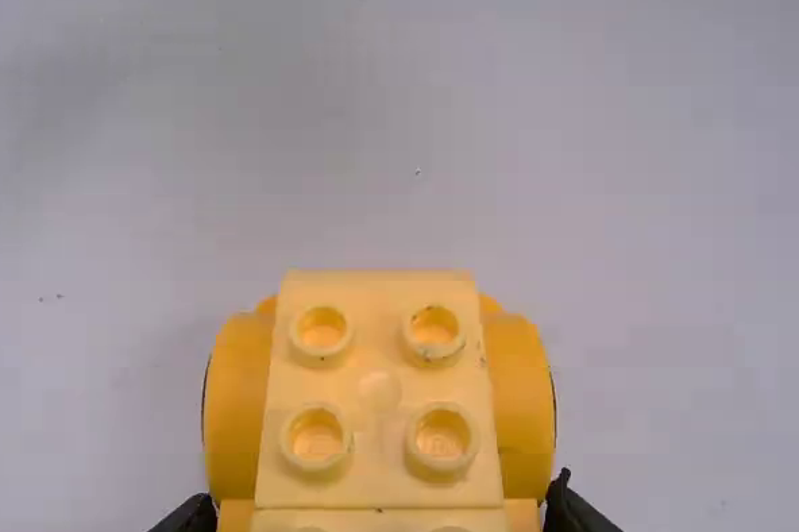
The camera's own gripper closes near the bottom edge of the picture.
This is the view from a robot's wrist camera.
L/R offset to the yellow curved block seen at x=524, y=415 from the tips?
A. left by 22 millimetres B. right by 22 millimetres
B.
